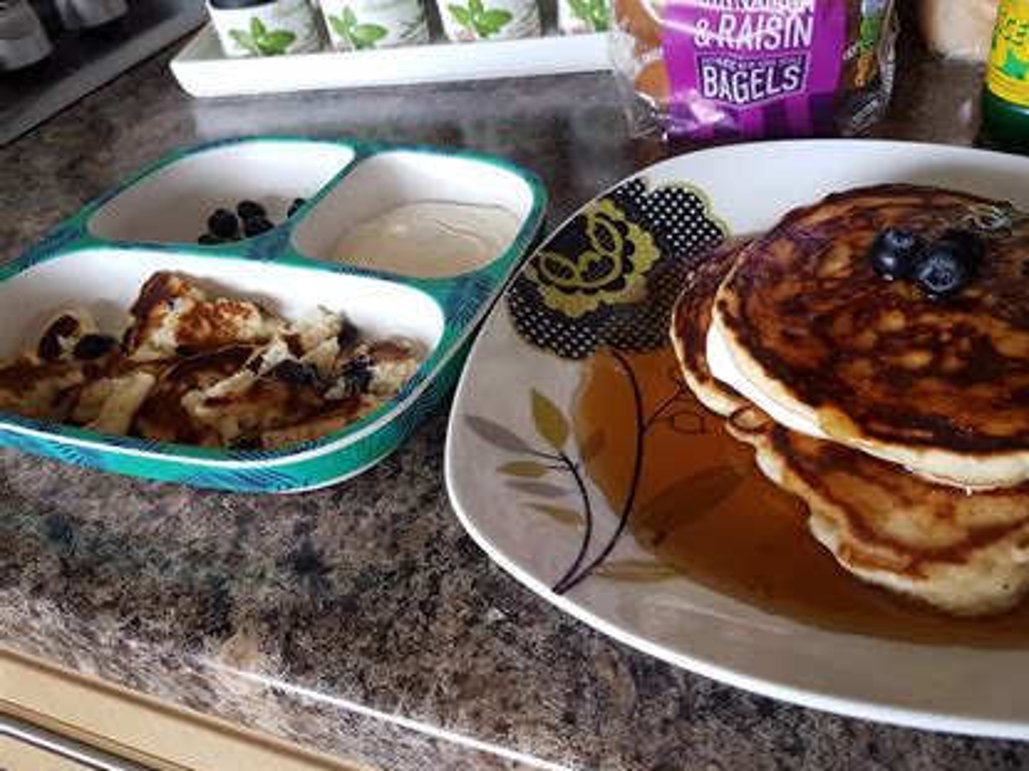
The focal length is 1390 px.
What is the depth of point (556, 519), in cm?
41.8
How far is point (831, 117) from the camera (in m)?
0.580
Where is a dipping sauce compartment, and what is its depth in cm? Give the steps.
Pixel: (420, 214)
Opposite edges: (296, 226), (531, 204)
Apparent span = √((531 - 296)² + (226 - 204)²) = 236 px
True span ≈ 9.4 cm
Distance = focal length · true span / apparent span = 1390 · 9.4 / 236 = 55.4 cm
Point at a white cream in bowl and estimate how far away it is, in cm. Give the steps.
Pixel: (430, 239)
Opposite edges: (333, 251), (516, 229)
Apparent span = √((516 - 333)² + (251 - 229)²) = 184 px
True span ≈ 7.2 cm
Distance = focal length · true span / apparent span = 1390 · 7.2 / 184 = 54.4 cm
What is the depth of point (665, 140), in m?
0.601
